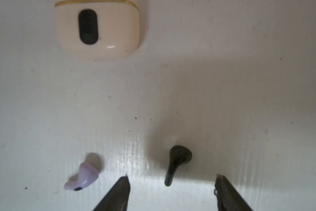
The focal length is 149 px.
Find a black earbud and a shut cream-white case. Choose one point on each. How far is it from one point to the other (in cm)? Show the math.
Black earbud: at (176, 161), depth ≈ 11.1 cm
Shut cream-white case: at (96, 19), depth ≈ 8.8 cm
Offset in the image plane ≈ 10.0 cm
Depth offset = 11.1 - 8.8 = 2.3 cm
Total distance = √(offset in the image plane² + depth offset²) = √(10.0² + 2.3²) = 10.3 cm
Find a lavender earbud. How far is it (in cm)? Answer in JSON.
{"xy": [84, 172], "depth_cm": 11.0}
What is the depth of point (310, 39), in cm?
10.2
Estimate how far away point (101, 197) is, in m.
0.124
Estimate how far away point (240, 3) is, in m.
0.102
